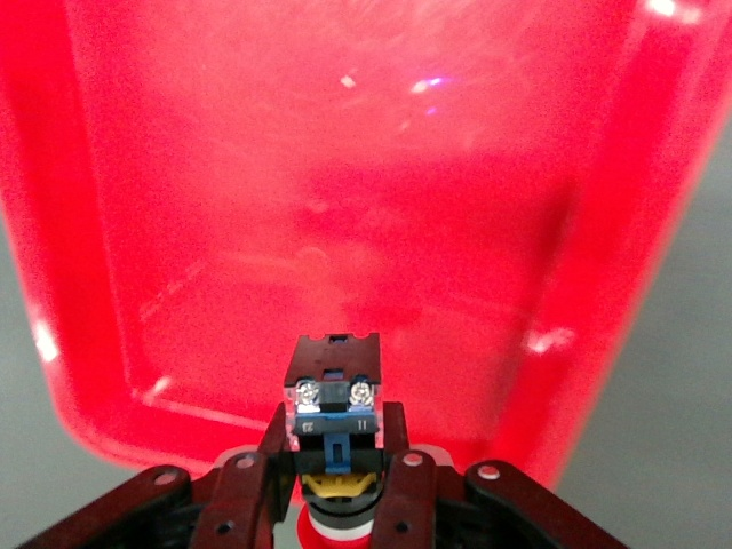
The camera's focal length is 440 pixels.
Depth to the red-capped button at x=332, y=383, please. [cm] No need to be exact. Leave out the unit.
12
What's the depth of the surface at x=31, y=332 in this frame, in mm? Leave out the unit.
264
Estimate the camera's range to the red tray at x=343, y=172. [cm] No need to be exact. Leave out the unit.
19
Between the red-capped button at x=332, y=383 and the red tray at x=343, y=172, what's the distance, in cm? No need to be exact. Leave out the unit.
10
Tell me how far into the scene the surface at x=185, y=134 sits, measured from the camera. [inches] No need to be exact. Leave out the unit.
8
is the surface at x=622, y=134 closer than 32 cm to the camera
Yes
